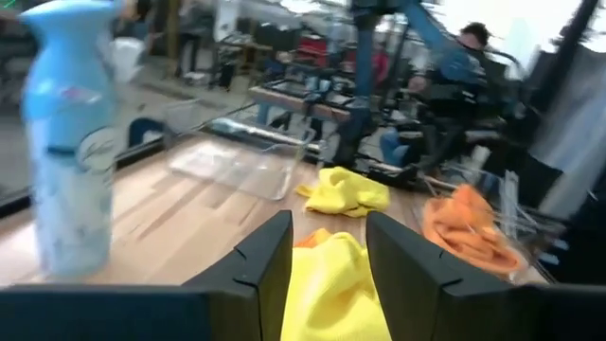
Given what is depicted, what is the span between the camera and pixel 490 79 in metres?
0.556

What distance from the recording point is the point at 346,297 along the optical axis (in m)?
0.271

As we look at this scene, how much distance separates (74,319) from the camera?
0.036m

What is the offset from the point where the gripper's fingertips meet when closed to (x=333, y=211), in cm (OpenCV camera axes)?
(3.9, 4.7, 42.1)

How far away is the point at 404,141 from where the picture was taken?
62.9 centimetres

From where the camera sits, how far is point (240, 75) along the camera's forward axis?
4437mm

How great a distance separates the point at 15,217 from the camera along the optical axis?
34.3cm

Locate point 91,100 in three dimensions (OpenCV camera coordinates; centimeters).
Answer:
(-16.7, -5.7, 23.7)

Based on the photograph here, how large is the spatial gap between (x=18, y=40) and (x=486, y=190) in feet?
13.181

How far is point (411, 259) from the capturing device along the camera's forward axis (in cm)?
7.0

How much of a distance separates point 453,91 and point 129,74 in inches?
191.38

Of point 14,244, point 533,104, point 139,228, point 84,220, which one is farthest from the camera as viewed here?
point 533,104

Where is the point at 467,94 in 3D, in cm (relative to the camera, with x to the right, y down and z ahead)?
(29.6, -14.4, 55.5)

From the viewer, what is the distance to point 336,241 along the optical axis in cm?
31.2

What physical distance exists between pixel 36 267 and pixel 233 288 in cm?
34.1

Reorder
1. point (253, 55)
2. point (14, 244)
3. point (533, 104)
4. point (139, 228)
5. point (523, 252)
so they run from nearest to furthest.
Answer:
point (14, 244) < point (139, 228) < point (523, 252) < point (533, 104) < point (253, 55)

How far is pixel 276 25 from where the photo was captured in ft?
13.800

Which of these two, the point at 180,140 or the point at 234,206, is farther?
the point at 180,140

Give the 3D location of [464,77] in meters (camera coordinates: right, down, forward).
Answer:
(0.296, -0.179, 0.565)

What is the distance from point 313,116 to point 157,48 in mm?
3612

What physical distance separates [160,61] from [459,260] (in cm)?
509.5

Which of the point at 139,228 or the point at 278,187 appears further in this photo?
the point at 278,187

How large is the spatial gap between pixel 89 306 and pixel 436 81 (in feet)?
2.107

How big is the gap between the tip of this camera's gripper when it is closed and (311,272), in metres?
0.185

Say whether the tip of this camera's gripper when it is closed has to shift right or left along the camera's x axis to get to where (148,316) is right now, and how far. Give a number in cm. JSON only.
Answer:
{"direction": "left", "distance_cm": 2.9}

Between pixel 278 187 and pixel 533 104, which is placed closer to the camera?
pixel 278 187

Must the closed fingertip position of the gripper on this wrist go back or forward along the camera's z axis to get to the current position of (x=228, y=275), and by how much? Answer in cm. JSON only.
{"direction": "back", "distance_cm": 4.7}
